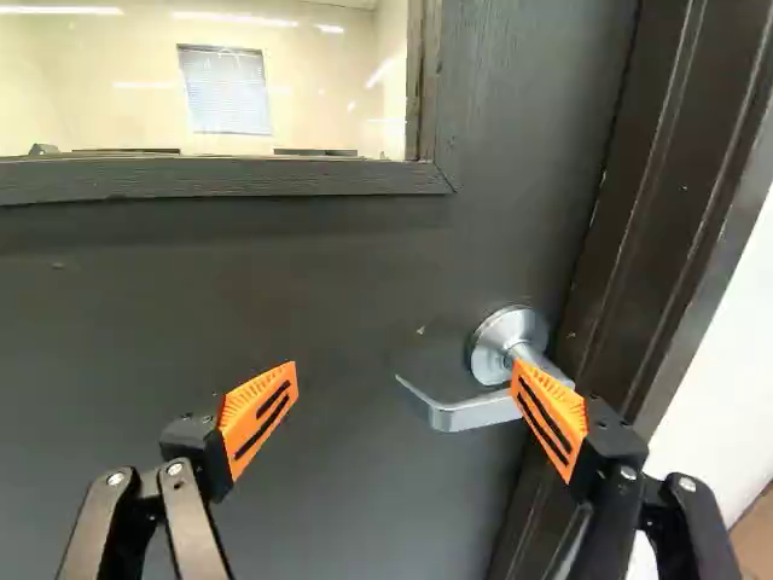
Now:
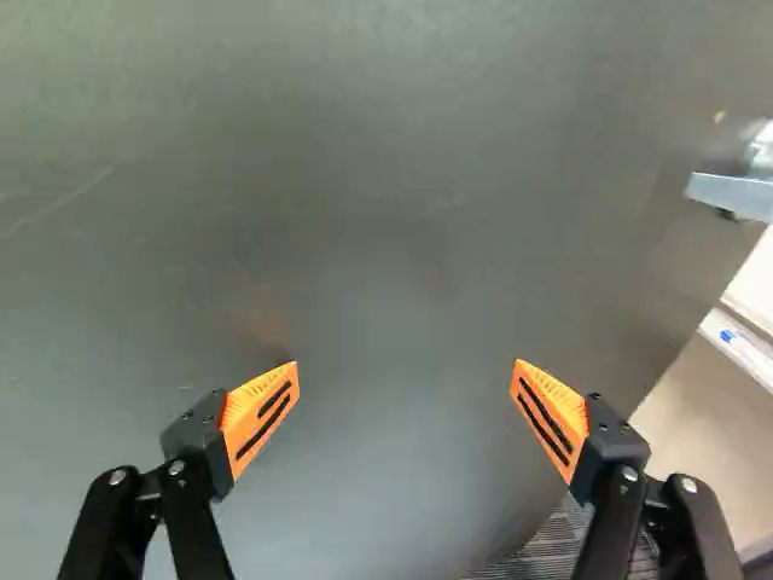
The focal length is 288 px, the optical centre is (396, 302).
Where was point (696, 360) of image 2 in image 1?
hidden
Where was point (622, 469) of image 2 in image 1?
on the gripper
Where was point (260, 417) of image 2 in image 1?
on the gripper
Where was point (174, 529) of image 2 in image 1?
on the gripper
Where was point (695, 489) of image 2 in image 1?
on the gripper
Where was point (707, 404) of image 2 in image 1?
hidden
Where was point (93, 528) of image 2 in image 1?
on the gripper
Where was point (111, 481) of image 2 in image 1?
on the gripper
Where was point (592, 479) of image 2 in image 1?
on the gripper
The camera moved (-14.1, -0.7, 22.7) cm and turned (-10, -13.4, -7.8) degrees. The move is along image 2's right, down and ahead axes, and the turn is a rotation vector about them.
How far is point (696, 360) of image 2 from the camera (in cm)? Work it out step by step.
Same point in image 1: hidden, so can't triangulate
Estimated depth ≈ 75.5 cm
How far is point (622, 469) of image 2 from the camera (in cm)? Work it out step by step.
Same point in image 1: it moves with the camera, so can't triangulate
Estimated depth ≈ 10.3 cm
